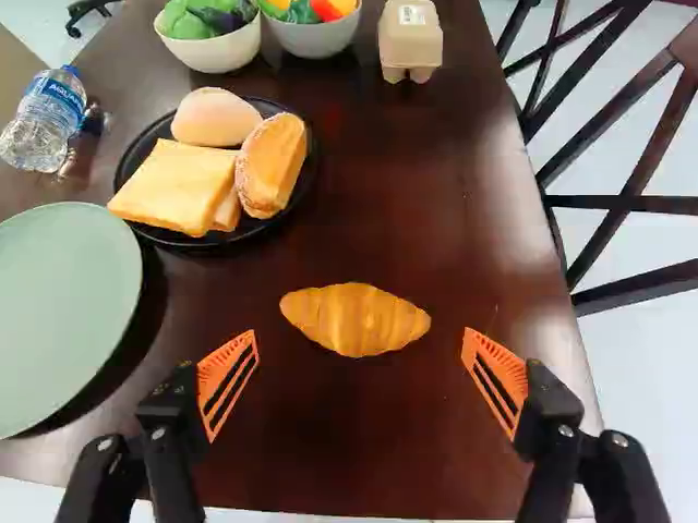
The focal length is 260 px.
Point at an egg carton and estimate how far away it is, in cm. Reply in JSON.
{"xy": [410, 38], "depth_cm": 37.5}
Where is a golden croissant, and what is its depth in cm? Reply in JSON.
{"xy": [356, 319], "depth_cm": 22.6}
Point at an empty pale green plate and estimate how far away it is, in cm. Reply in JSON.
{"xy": [60, 311], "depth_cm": 26.3}
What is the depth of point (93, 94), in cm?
41.1
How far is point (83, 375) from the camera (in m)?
0.233
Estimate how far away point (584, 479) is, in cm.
10.4
